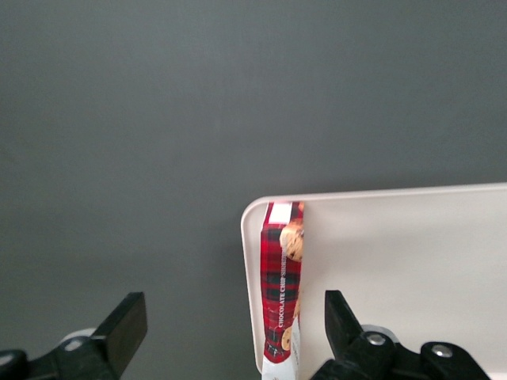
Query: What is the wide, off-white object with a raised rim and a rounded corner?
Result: A shallow tray.
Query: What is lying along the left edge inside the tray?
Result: It's a red and black plaid package of chocolate chip cookies.
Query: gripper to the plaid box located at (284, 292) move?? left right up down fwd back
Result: 4 centimeters right, 6 centimeters down and 12 centimeters forward in the hand's frame.
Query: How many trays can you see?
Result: I can see one tray.
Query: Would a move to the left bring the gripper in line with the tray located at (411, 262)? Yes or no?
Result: no
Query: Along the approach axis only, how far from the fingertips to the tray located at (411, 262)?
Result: Looks like 21 centimeters.
